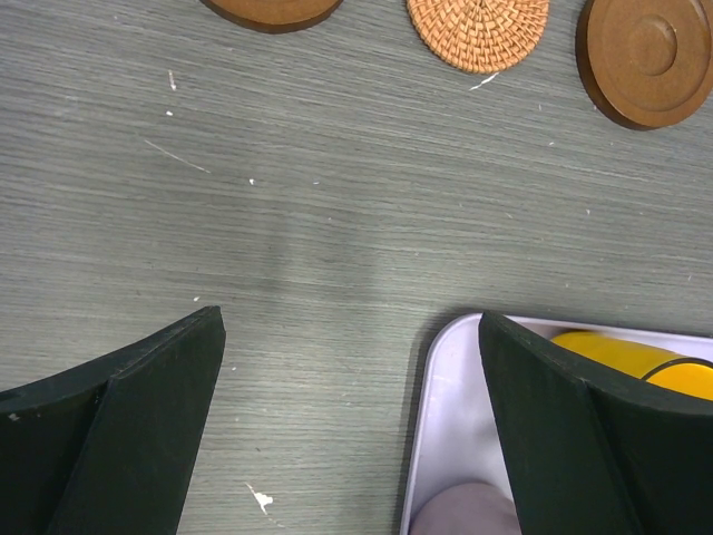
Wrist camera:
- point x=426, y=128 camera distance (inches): 10.5
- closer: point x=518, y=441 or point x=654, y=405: point x=654, y=405
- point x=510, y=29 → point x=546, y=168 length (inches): 3.5
